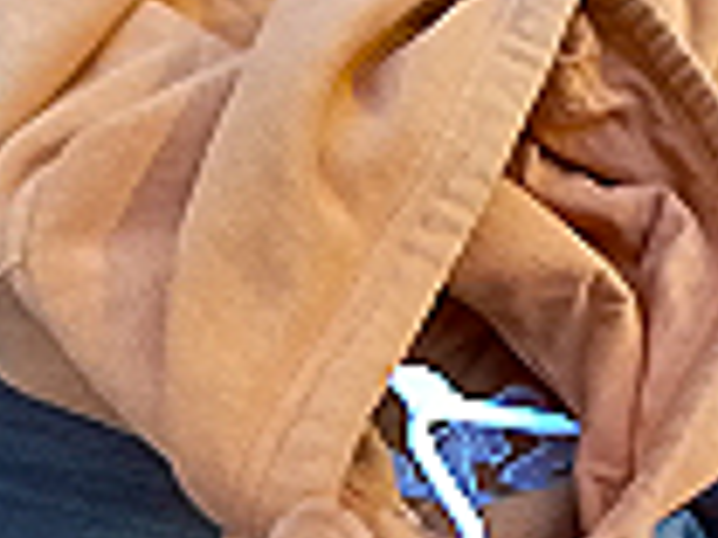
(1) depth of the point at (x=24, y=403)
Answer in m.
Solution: 0.702 m.
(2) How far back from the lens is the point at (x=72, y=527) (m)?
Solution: 0.666 m.
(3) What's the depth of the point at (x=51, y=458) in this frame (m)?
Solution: 0.687 m.
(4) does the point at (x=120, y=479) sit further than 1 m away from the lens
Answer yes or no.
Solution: No.
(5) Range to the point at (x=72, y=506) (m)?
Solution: 0.673 m.
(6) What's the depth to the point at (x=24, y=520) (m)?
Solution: 0.660 m.
